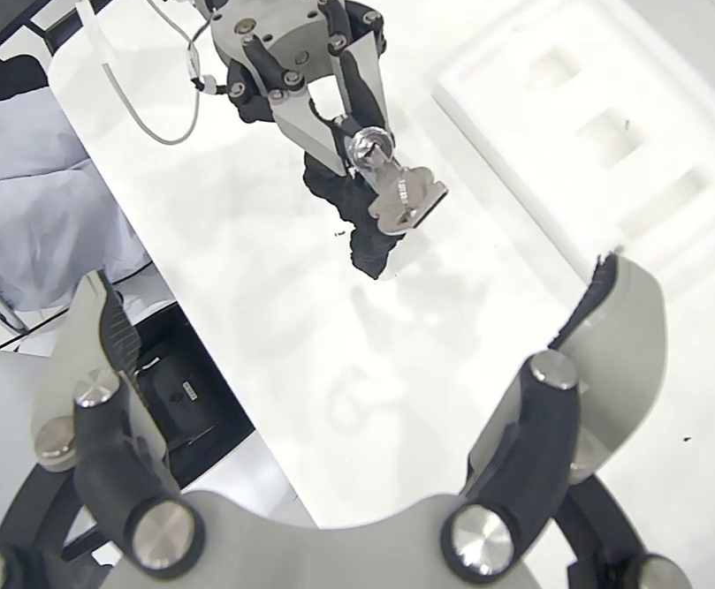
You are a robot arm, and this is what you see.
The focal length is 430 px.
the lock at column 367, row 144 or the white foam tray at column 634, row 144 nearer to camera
The lock.

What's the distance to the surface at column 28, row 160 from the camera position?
60.8 centimetres.

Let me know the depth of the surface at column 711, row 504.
42.4 centimetres.

